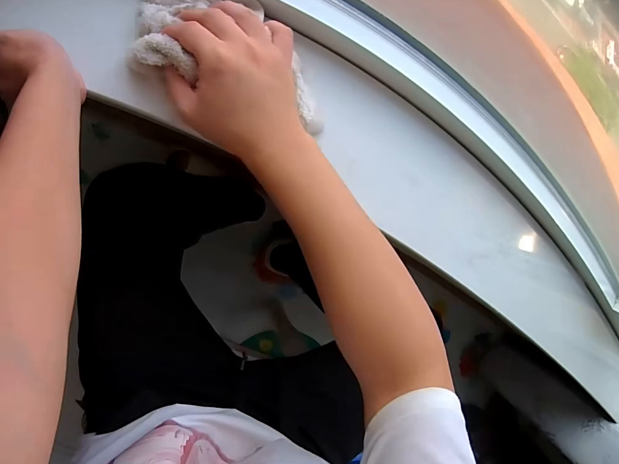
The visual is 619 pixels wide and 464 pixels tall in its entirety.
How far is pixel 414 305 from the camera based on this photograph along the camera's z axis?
30.2cm

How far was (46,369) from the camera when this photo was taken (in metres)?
0.15

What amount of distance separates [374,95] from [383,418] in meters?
0.30

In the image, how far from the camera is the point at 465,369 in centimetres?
126.4

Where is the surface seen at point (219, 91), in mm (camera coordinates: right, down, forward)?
(-57, -101, 258)

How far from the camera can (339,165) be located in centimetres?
37.5

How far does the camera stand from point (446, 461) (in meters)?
0.23

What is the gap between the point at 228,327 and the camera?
1.02 meters

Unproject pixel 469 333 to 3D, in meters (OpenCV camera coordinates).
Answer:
(0.588, 0.322, 1.266)

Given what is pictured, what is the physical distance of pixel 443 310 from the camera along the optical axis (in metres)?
1.25

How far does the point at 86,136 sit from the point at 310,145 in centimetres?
71.6

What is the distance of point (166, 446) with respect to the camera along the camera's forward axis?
26.0 centimetres

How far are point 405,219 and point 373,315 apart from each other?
151 mm

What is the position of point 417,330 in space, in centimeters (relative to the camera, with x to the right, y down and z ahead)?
(9.0, 7.4, 29.7)

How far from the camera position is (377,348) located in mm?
296
